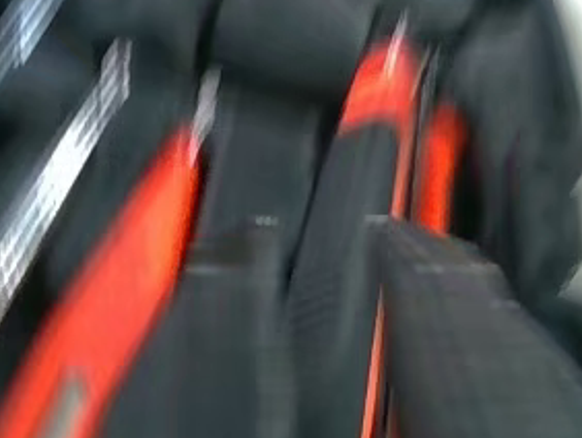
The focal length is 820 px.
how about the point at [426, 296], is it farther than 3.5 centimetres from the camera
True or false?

True.

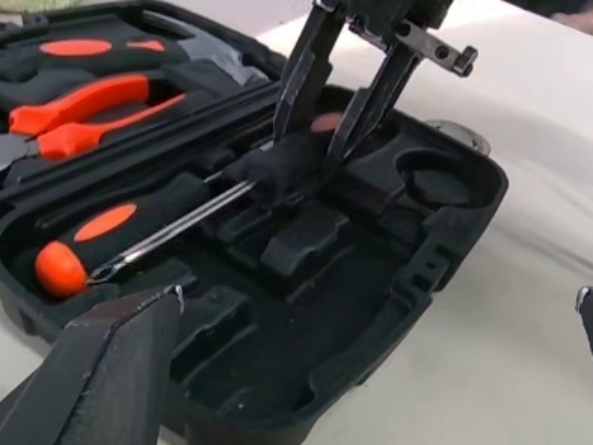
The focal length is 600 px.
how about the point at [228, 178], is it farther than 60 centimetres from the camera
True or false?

False.

